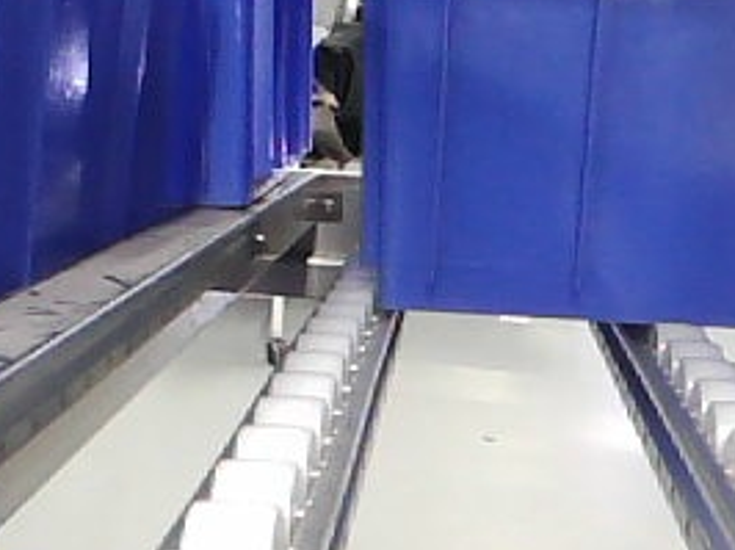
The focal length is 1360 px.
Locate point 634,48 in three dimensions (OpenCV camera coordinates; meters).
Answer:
(0.116, -0.099, 0.597)

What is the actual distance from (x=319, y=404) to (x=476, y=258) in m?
0.175

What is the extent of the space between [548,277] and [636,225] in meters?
0.048

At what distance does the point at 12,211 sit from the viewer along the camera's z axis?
48.2 centimetres

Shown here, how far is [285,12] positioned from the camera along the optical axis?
1.030m

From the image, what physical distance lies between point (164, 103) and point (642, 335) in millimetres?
308

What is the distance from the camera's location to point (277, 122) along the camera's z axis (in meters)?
1.035

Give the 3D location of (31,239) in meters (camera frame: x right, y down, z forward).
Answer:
(-0.126, -0.013, 0.519)

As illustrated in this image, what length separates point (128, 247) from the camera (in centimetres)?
63.5

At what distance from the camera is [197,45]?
0.847 meters

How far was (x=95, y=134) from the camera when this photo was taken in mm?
648

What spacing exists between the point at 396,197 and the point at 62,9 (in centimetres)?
17.1

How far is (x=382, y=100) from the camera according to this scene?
2.018ft

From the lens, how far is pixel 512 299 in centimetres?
61.5

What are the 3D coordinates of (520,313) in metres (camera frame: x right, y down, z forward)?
(0.070, 0.018, 0.617)

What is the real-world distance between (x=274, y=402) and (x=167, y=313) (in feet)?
0.520

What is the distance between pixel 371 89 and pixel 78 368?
233 millimetres

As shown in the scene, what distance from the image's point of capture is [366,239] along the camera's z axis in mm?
643
